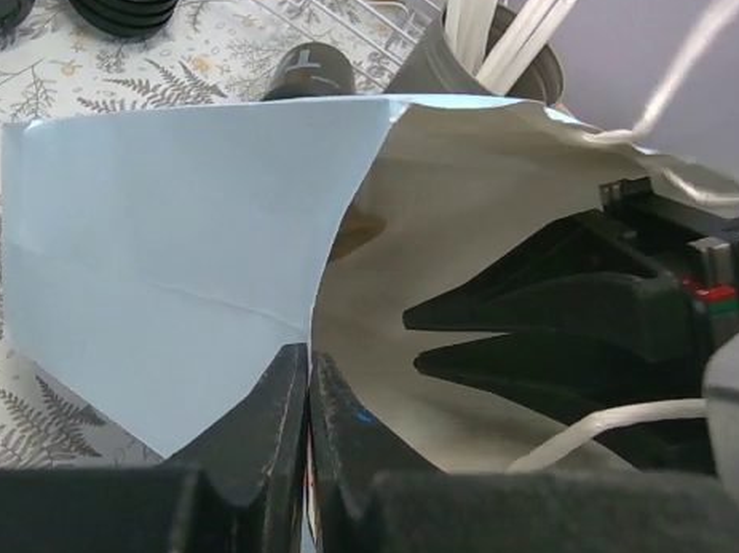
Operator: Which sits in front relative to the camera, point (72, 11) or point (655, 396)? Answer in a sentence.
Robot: Point (655, 396) is closest.
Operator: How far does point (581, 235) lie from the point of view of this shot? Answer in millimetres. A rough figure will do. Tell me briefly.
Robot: 228 millimeters, roughly.
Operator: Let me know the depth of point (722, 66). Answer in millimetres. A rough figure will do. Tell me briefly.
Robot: 695 millimeters or so.
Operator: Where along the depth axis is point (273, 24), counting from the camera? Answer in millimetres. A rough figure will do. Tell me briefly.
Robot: Close to 580 millimeters.
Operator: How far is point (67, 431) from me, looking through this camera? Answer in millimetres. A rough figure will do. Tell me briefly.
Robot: 348 millimeters from the camera.
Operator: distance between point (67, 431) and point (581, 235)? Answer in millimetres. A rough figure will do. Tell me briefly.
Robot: Around 297 millimeters.
